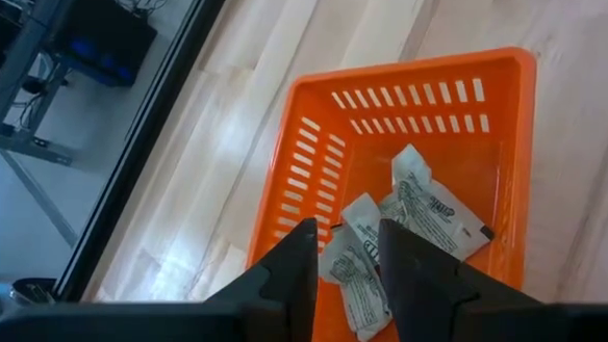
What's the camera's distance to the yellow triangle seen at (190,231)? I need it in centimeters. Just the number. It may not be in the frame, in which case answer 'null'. null
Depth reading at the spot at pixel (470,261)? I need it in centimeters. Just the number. 15.2
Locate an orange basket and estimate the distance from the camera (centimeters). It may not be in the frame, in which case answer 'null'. (315,161), 19.0cm
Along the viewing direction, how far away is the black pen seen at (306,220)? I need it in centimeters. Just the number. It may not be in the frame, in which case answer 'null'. null
